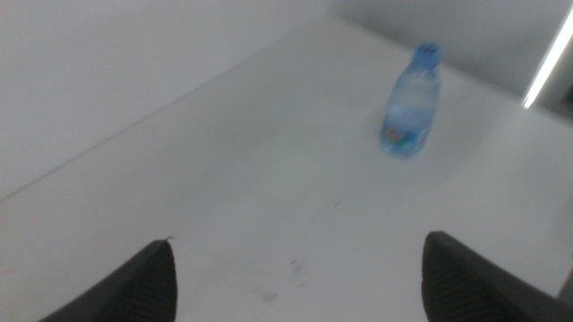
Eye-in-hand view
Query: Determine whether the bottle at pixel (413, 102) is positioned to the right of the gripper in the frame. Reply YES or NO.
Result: YES
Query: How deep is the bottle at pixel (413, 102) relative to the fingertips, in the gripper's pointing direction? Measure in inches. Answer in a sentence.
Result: For the fingertips to be even with the bottle at pixel (413, 102), the arm must advance 15.9 in.
